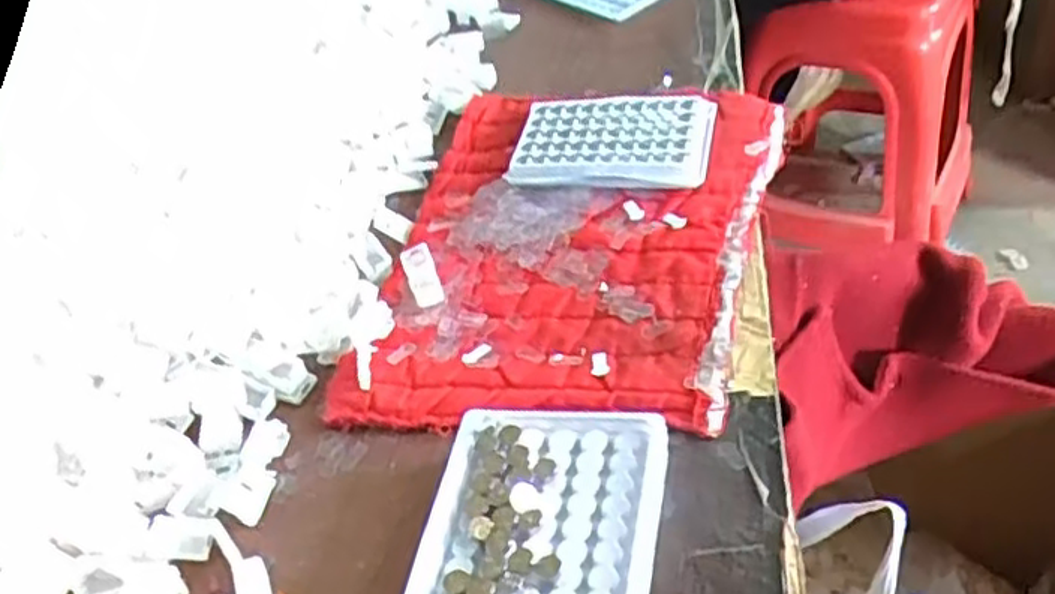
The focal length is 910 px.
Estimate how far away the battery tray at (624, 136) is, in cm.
62.1
